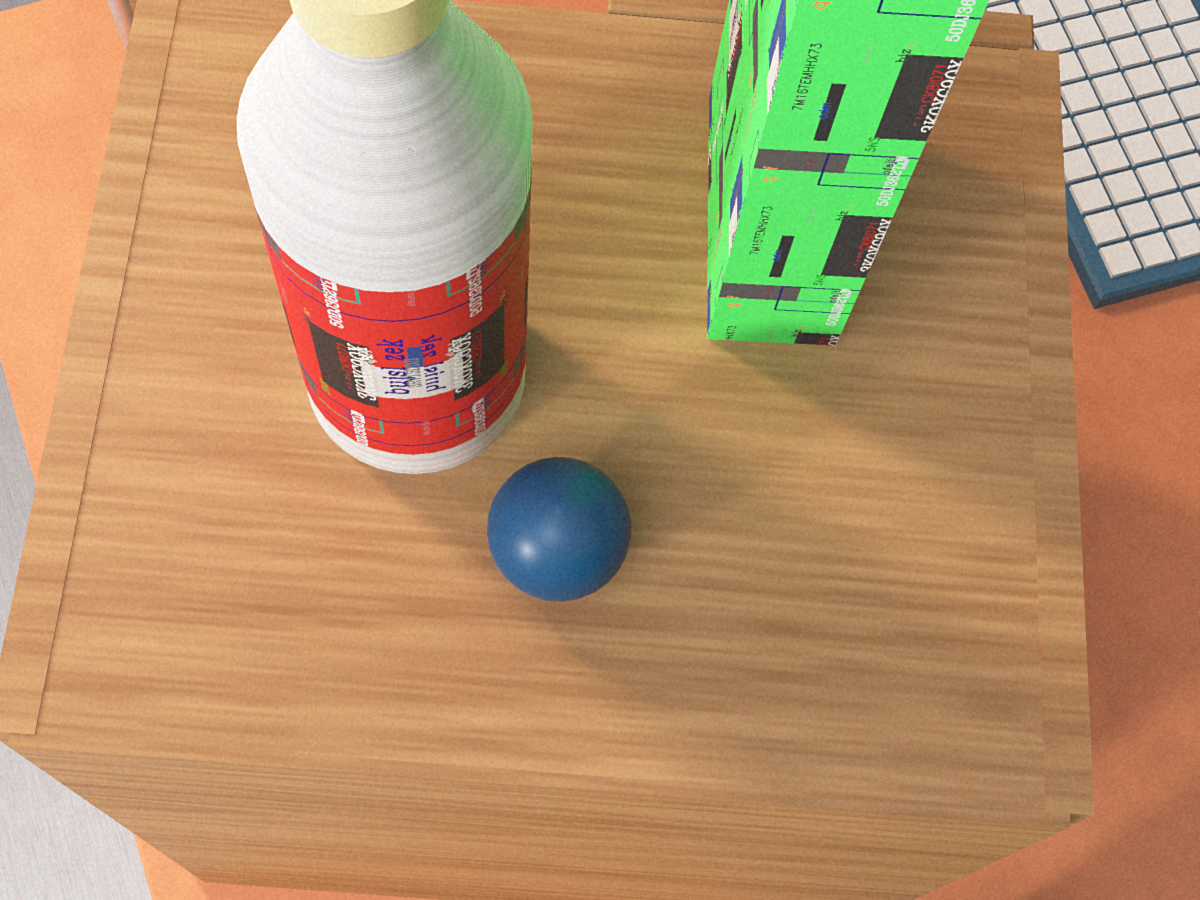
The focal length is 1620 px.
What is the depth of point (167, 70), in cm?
50.2
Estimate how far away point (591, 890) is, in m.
0.636
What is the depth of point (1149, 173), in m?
0.842
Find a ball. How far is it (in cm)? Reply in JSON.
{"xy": [559, 529], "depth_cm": 41.4}
